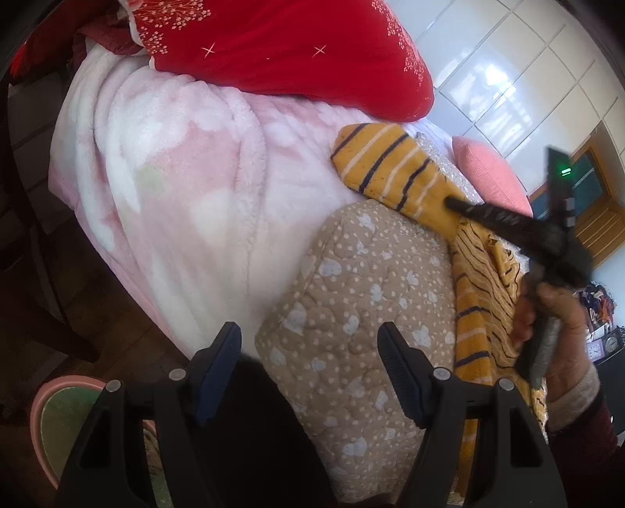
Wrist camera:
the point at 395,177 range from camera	21.9 centimeters.
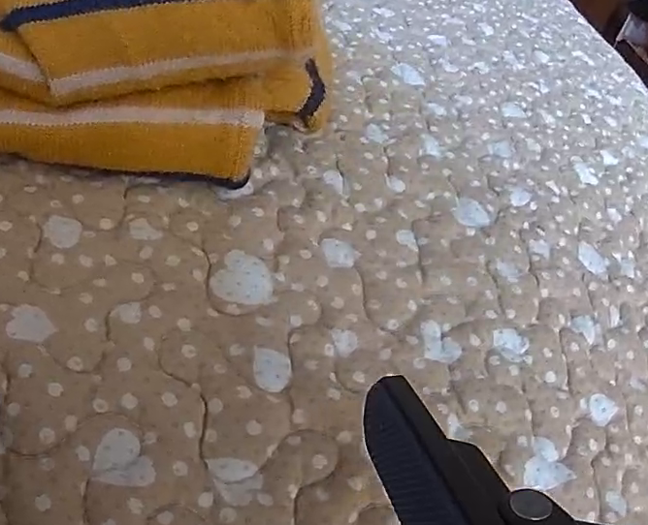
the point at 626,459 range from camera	16.6 centimeters.
